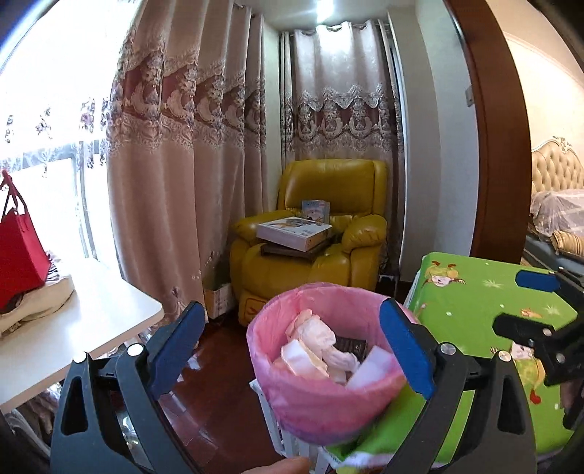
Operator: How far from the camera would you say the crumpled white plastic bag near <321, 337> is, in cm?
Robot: 35.1
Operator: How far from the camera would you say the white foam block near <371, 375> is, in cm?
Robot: 26.4
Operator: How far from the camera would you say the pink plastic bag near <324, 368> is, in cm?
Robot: 27.1
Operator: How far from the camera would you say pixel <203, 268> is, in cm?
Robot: 127.4
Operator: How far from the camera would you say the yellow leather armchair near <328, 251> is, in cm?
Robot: 122.9
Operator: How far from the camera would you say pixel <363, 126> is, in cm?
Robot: 165.3
